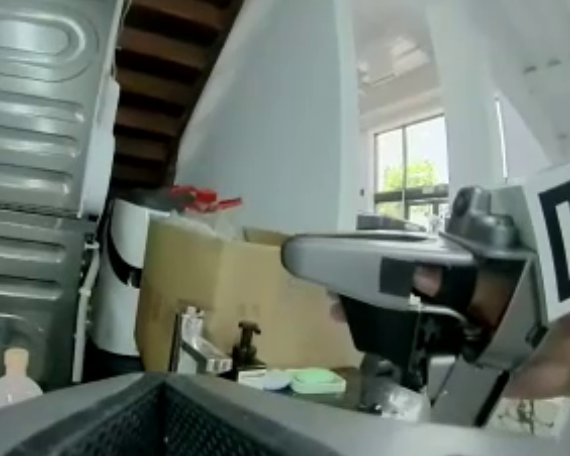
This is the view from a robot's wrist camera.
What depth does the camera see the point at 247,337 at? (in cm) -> ~55.2 cm
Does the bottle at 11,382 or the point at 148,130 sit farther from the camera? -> the point at 148,130
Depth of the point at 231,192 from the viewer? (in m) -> ~1.687 m
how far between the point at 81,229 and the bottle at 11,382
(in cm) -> ~45.0 cm
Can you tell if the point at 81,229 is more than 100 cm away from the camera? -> no
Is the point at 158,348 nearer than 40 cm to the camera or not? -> no
